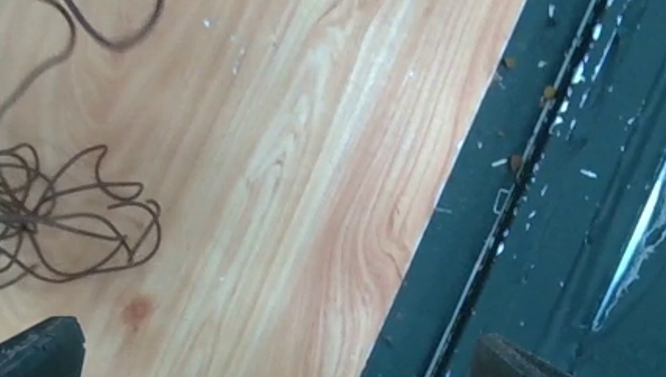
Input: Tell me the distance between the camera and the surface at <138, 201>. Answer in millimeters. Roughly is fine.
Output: 320
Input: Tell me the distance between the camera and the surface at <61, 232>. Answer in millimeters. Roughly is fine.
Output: 313
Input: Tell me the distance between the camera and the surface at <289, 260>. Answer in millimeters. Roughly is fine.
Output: 331
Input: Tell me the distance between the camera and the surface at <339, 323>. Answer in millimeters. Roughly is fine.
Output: 334
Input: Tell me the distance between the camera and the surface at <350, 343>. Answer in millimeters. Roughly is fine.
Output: 334
